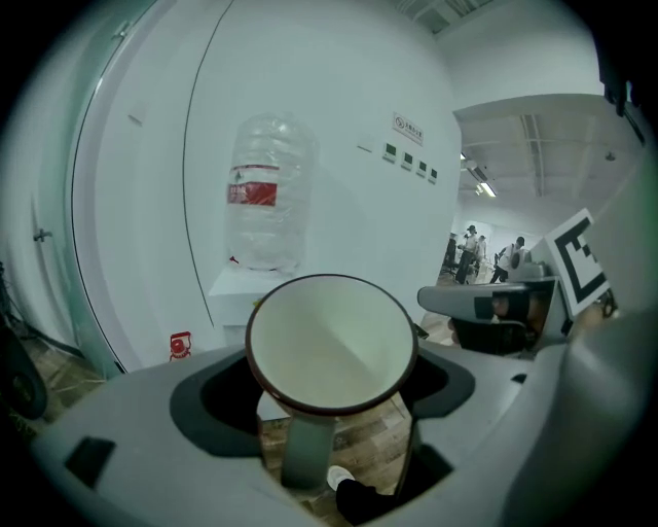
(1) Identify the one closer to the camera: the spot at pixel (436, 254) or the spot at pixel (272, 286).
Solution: spot at pixel (272, 286)
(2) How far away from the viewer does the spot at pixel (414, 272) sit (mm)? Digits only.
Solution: 1076
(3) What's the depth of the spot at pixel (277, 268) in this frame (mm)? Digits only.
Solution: 459
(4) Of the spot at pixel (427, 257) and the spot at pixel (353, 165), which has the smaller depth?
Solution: spot at pixel (353, 165)
